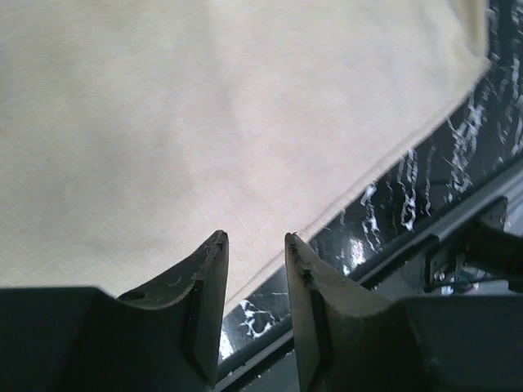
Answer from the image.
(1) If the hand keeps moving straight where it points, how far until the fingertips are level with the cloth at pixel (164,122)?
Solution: 7.7 cm
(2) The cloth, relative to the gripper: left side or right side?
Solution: left
